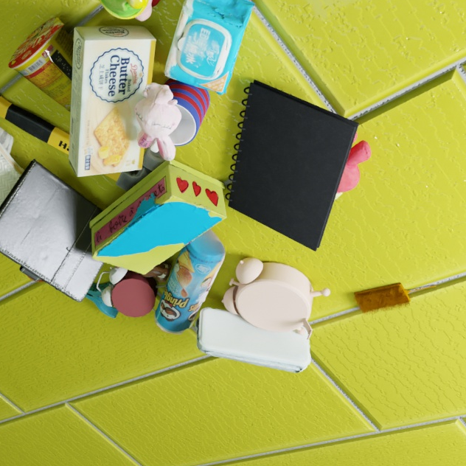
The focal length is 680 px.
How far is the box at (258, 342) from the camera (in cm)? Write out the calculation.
Endpoints: (195, 328), (310, 352)
Actual size ≈ 21.1 cm
Size in pixels = √((310 − 195)² + (352 − 328)²) = 117 px
Depth = focal length × actual size ÷ size in pixels = 680 × 21.1 ÷ 117 = 122.6 cm
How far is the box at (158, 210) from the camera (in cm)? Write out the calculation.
Endpoints: (96, 260), (212, 178)
Actual size ≈ 23.3 cm
Size in pixels = √((212 − 96)² + (260 − 178)²) = 142 px
Depth = focal length × actual size ÷ size in pixels = 680 × 23.3 ÷ 142 = 111.6 cm
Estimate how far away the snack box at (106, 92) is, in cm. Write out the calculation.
Endpoints: (115, 25), (108, 174)
Actual size ≈ 21.2 cm
Size in pixels = √((115 − 108)² + (174 − 25)²) = 149 px
Depth = focal length × actual size ÷ size in pixels = 680 × 21.2 ÷ 149 = 96.8 cm
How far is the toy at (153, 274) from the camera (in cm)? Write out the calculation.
Endpoints: (122, 278), (170, 266)
Actual size ≈ 9.2 cm
Size in pixels = √((170 − 122)² + (278 − 266)²) = 49 px
Depth = focal length × actual size ÷ size in pixels = 680 × 9.2 ÷ 49 = 127.7 cm
